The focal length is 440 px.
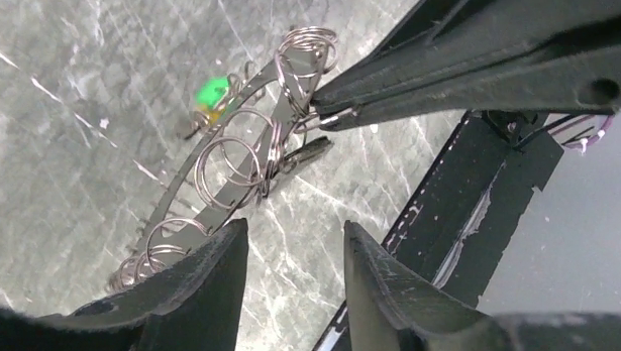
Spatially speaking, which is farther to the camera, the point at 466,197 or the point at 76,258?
the point at 466,197

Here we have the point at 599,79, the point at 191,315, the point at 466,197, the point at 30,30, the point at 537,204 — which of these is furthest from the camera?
the point at 537,204

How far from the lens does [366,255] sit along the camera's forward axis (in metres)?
0.108

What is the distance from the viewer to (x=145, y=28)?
37.6cm

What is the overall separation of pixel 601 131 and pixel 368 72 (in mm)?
521

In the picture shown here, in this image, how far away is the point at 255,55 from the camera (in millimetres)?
406

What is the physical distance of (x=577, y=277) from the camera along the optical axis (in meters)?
0.486

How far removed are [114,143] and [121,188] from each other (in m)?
0.037

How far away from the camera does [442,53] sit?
124mm

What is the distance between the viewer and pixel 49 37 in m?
0.349

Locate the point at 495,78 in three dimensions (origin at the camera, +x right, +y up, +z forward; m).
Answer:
(0.052, 0.027, 0.121)

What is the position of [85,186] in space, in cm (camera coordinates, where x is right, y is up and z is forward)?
(-17.5, -0.8, 33.9)

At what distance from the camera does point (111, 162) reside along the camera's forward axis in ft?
1.142

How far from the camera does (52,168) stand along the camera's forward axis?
0.333m

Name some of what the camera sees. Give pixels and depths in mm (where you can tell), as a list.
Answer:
- keyring (233, 160)
- small green tag (211, 92): 385 mm

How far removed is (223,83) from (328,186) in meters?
0.133

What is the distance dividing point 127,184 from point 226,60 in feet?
0.458

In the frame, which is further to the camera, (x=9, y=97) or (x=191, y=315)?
(x=9, y=97)
